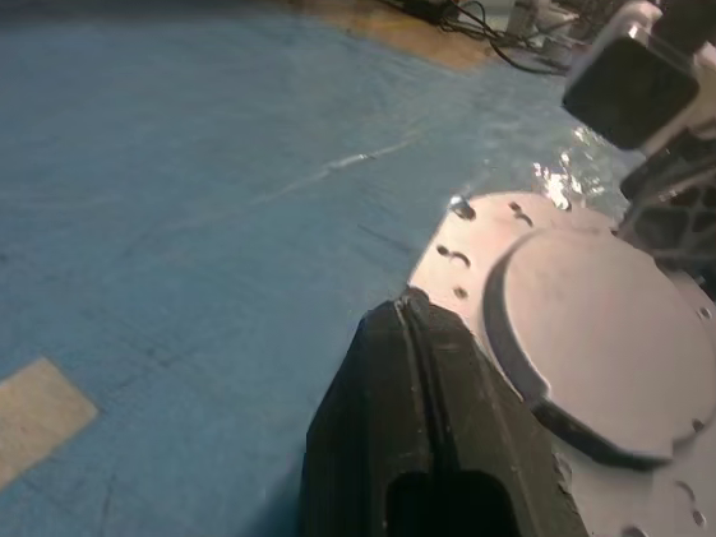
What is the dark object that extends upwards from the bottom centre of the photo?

A black gripper finger

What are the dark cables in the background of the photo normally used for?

They are normally used to carry electrical power or signals between devices.

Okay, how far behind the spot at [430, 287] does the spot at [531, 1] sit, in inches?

around 30.4 inches

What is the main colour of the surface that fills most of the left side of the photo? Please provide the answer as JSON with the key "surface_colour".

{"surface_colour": "blue"}

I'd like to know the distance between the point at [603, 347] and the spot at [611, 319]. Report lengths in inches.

around 0.4 inches

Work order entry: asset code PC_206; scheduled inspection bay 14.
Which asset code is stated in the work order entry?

PC_206

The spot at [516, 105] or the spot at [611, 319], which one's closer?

the spot at [611, 319]

